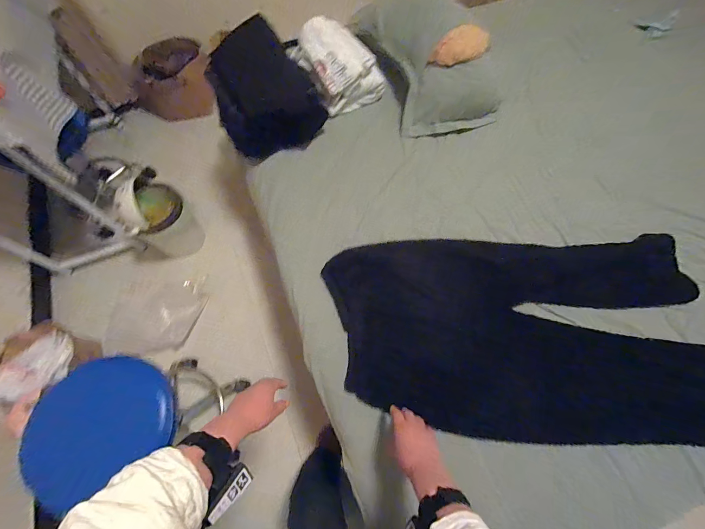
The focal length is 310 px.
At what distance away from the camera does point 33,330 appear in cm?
121.1

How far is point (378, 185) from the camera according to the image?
1.003 metres

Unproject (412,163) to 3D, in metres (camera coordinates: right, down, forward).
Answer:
(0.204, -0.340, 1.034)

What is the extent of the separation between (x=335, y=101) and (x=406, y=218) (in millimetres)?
490

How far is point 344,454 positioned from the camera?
0.706 metres

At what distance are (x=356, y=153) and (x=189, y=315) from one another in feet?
3.195

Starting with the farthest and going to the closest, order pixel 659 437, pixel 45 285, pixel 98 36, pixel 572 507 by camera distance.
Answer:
pixel 98 36, pixel 45 285, pixel 659 437, pixel 572 507

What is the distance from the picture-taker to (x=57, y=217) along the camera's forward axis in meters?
1.450

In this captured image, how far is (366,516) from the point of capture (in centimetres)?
66.6

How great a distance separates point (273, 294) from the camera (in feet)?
4.555

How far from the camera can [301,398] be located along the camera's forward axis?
1182 millimetres

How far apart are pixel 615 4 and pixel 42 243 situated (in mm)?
2855

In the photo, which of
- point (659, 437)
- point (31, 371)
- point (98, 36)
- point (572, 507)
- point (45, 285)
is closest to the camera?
point (572, 507)

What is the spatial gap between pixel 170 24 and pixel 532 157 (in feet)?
6.768

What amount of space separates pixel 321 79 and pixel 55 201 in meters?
1.449

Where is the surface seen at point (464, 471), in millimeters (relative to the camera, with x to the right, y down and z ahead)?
(255, 472, 698)

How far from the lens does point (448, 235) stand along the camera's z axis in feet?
3.051

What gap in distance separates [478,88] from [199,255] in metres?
1.324

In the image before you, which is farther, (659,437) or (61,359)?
(61,359)

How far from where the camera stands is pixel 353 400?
0.724m

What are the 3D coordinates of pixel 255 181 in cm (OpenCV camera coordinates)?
(-33.1, -28.1, 104.1)

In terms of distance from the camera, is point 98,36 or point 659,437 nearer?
point 659,437
